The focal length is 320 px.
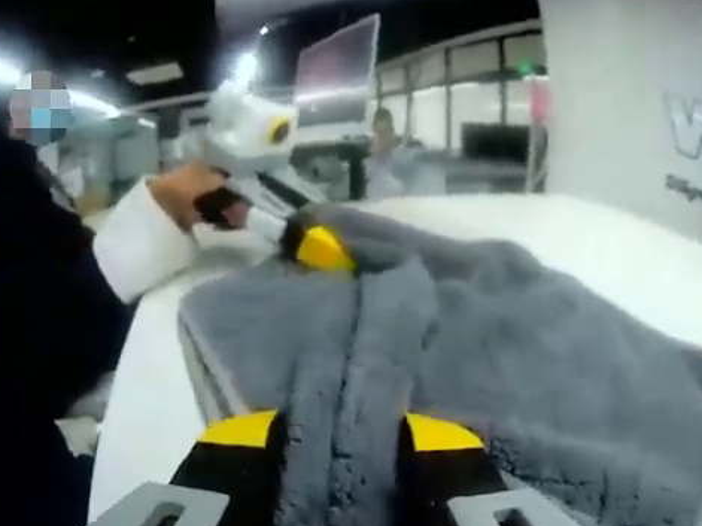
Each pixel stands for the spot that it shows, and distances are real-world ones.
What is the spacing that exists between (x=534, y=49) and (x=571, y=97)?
1.303 metres

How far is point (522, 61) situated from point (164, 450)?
4269 millimetres

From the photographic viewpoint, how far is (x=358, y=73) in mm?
517

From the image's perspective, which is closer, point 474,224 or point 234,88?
point 234,88

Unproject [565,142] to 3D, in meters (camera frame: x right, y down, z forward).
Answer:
(1.852, -1.042, 2.110)

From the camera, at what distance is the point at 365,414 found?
0.323ft

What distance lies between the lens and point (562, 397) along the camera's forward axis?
0.108 metres

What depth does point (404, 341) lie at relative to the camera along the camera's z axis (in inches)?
5.17

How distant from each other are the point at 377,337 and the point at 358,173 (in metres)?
0.659

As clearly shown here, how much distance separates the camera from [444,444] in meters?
0.082

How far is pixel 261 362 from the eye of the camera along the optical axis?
5.12 inches

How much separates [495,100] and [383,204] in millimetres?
3859

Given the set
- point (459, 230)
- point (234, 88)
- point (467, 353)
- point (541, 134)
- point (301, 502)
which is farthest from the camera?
point (541, 134)

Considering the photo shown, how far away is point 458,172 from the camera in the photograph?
7.145 feet

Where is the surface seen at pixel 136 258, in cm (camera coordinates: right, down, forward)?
(-20.1, -0.6, 24.8)

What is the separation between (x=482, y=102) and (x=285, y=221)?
4.264 meters

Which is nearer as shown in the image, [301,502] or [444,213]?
[301,502]

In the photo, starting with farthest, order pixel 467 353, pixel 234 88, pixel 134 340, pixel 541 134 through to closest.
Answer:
pixel 541 134, pixel 234 88, pixel 134 340, pixel 467 353

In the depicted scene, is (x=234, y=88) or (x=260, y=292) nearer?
(x=260, y=292)

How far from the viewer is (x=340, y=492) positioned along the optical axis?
75 mm

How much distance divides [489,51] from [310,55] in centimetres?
387.1

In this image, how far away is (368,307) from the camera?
14.9cm

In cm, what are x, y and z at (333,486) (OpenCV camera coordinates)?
(-0.4, 6.6, 7.7)
